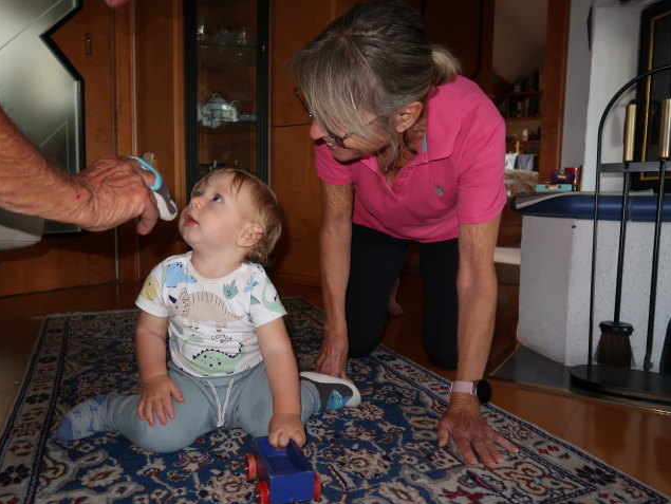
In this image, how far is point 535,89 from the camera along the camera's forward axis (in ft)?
27.8

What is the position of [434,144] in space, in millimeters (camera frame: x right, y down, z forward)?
(201, -218, 1115)

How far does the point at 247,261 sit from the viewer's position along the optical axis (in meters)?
1.11

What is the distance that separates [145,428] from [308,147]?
1919mm

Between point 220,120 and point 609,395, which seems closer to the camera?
point 609,395

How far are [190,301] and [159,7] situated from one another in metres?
2.15

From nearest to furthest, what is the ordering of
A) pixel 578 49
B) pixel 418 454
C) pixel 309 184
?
pixel 418 454, pixel 578 49, pixel 309 184

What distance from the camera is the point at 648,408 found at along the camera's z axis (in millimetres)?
1269

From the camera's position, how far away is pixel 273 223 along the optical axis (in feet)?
3.59

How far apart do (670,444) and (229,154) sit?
231 centimetres

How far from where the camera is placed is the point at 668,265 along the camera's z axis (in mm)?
1482

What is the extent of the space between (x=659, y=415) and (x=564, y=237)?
0.55 metres

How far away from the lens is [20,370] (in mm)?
1430

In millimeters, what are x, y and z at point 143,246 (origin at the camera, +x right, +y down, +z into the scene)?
(-1007, -28, 2882)

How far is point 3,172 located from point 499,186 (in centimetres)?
86

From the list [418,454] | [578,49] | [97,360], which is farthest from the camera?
[578,49]

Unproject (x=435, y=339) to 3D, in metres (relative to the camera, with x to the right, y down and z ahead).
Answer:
(0.28, 0.24, 1.52)

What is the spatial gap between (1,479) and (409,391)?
85 centimetres

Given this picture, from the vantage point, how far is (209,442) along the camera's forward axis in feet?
3.45

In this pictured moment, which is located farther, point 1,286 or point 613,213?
point 1,286

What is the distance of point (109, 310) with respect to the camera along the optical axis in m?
2.16

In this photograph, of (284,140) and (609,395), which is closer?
(609,395)

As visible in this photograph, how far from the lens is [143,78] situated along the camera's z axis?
2.74m
